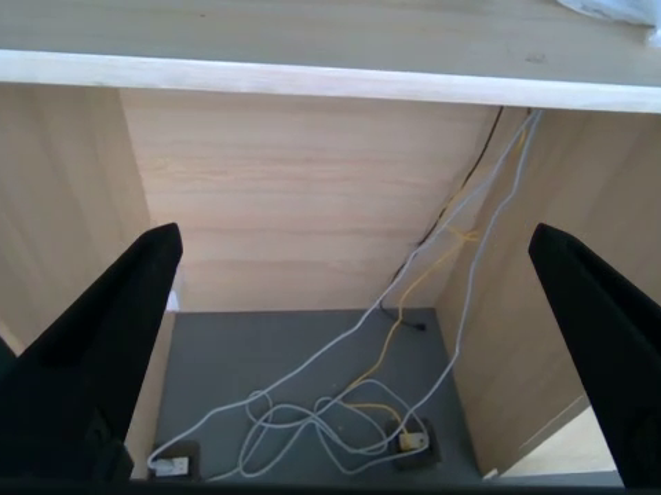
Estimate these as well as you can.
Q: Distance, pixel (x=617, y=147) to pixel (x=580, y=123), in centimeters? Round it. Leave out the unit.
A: 9
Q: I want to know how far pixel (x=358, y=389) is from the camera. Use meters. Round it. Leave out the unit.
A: 1.14
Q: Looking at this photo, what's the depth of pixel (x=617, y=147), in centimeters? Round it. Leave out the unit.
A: 68
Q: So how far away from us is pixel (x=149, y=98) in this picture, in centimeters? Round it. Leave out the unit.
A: 78
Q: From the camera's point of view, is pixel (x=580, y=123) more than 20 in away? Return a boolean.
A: True
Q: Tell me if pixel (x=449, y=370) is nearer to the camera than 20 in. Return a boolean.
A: False
